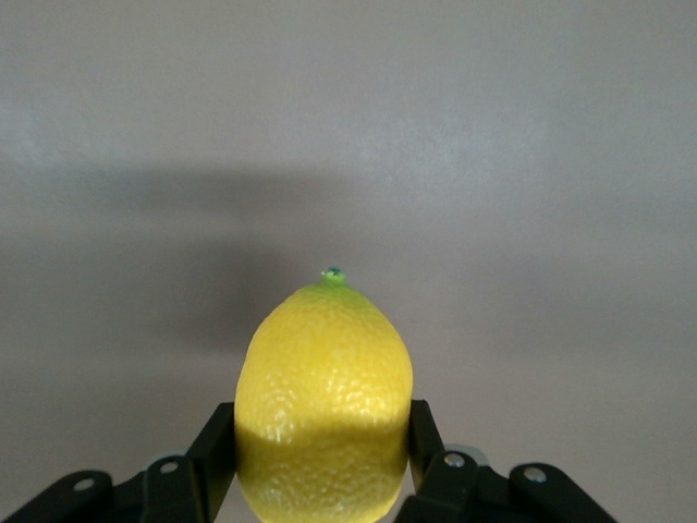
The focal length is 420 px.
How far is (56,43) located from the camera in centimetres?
29.2

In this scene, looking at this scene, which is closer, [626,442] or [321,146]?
[321,146]

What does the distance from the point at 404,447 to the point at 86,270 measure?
298 mm

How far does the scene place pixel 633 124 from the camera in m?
0.316

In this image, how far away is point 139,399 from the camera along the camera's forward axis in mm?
349

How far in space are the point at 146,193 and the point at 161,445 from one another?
0.698ft

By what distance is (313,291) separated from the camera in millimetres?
150

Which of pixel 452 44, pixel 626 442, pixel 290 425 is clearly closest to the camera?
pixel 290 425

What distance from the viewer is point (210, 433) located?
131mm

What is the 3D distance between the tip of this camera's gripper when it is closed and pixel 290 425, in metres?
0.047

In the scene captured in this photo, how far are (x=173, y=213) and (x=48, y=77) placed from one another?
0.125 metres

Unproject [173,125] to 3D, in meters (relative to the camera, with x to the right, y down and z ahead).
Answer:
(-0.129, -0.100, 0.306)

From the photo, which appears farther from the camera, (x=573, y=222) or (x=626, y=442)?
(x=626, y=442)

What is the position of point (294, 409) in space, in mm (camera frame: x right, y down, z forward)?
(-16, 42, 120)

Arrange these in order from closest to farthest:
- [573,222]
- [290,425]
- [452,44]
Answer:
[290,425] → [452,44] → [573,222]

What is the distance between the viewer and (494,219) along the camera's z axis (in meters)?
0.328

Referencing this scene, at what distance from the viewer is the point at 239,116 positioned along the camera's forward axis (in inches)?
12.06

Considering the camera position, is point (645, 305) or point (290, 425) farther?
point (645, 305)

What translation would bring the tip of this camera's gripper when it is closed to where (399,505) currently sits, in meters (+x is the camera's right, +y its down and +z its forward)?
(0.048, 0.129, 0.163)

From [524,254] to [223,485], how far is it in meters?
0.280

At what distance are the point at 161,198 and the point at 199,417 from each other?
0.602 ft

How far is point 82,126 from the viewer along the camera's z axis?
304mm

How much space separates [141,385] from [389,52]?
32.6 centimetres

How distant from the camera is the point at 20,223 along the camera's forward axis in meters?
0.316

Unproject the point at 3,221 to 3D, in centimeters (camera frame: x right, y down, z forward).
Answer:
(-26.3, -3.1, 31.6)

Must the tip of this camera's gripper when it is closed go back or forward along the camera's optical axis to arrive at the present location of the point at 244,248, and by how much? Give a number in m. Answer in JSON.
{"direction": "forward", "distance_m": 0.162}

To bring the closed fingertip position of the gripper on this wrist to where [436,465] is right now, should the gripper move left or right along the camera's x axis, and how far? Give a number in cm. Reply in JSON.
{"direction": "right", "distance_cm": 3.3}
